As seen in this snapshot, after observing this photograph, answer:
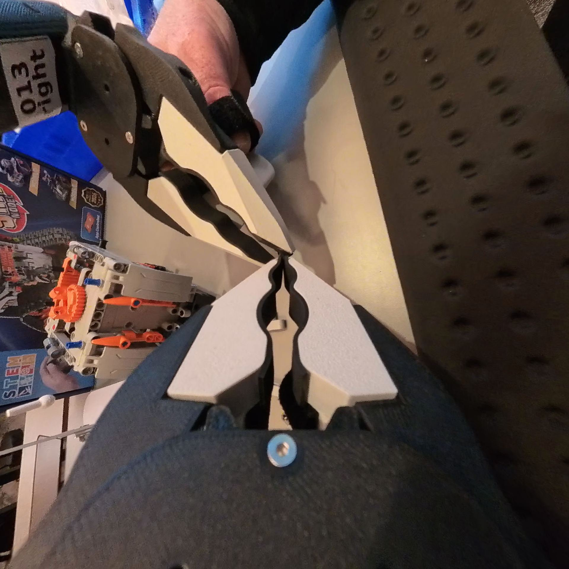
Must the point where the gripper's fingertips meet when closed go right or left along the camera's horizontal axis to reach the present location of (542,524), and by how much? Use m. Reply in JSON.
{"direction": "right", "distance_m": 0.114}

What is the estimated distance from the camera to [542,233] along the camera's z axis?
11.7 cm

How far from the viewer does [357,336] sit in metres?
0.082

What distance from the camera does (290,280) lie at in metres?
0.121

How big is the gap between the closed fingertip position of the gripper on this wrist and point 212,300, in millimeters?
123

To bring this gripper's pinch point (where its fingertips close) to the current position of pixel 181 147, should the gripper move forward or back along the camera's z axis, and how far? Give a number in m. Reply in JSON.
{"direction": "back", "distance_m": 0.020}

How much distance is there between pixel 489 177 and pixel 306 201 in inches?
4.82

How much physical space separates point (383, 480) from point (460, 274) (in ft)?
0.409

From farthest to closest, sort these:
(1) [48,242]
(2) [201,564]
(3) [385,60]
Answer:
1. (1) [48,242]
2. (3) [385,60]
3. (2) [201,564]

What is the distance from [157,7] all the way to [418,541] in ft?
2.116

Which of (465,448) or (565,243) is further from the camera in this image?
(565,243)

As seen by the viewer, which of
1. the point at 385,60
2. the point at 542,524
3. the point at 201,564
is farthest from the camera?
the point at 385,60

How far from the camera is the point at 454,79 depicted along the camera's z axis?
0.145 metres

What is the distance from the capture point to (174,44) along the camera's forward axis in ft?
0.471

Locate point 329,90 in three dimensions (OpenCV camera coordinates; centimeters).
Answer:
(4.1, -17.3, 21.3)

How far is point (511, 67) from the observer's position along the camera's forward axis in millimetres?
132

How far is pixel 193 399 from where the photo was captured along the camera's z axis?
6.3 centimetres

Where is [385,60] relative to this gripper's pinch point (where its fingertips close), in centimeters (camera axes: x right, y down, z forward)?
(7.2, -14.3, 1.8)

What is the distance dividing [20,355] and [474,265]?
17.93 inches

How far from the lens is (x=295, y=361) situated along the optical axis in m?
0.076

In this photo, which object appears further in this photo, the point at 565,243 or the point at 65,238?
the point at 65,238

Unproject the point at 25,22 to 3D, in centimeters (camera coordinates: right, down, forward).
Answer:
(-12.1, -12.2, 11.1)

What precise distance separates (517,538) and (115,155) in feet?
0.734

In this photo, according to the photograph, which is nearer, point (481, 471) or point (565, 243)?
point (481, 471)

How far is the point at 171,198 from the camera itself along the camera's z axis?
0.156m

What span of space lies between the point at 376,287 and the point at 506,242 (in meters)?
0.073

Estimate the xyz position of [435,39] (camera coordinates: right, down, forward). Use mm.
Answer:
(97, -158, 154)
